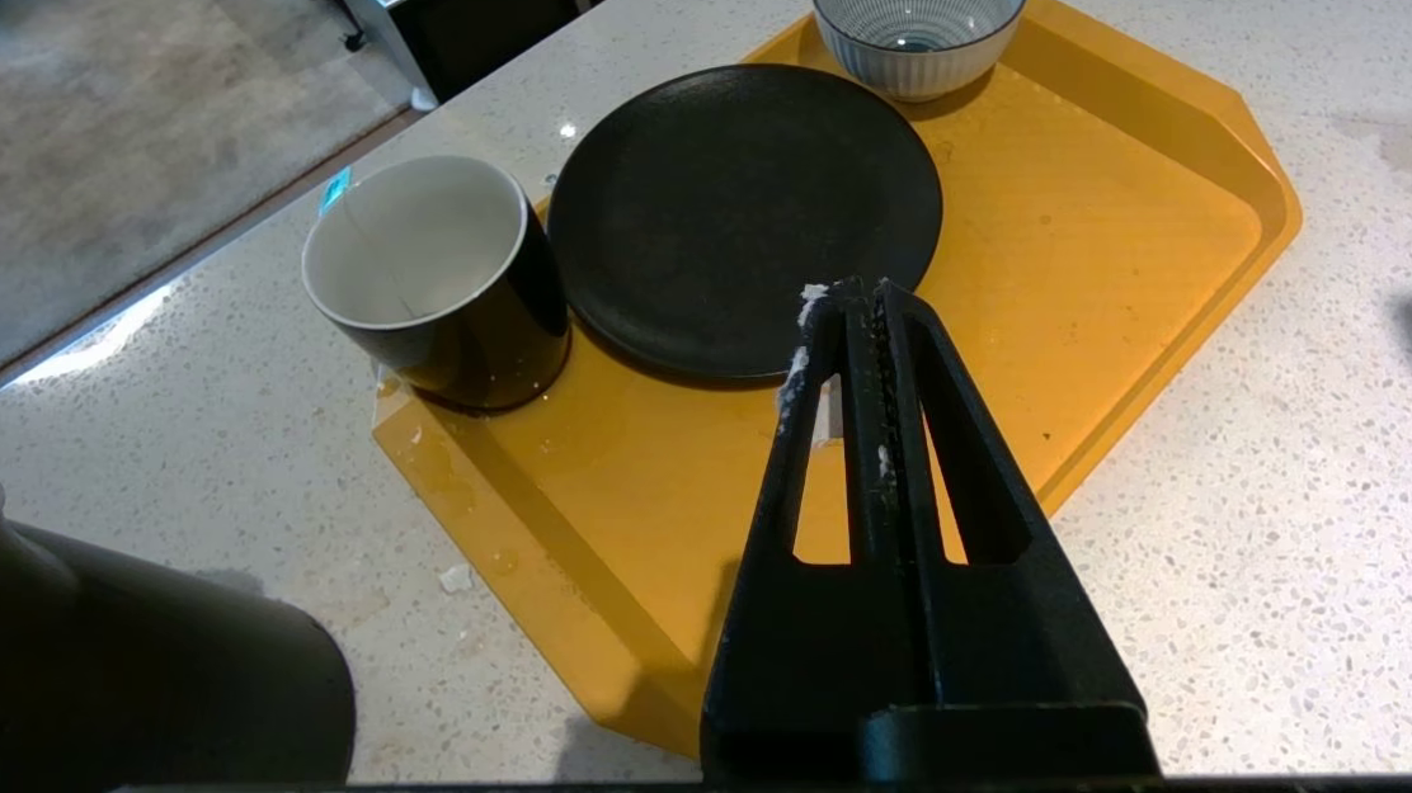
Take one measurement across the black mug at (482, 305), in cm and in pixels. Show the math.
Real span ≈ 11.5 cm
Edges: (355, 187), (558, 376)
Span in pixels = √((558 - 355)² + (376 - 187)²) = 277 px
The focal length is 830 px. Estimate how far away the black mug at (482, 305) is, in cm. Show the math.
Distance from the camera = focal length × real span / span in pixels = 830 × 11.5 / 277 = 34.5 cm
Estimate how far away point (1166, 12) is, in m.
0.506
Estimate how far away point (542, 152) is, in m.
0.472
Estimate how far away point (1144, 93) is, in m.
0.440
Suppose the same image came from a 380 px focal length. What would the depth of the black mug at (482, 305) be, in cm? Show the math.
Distance from the camera = focal length × real span / span in pixels = 380 × 11.5 / 277 = 15.8 cm
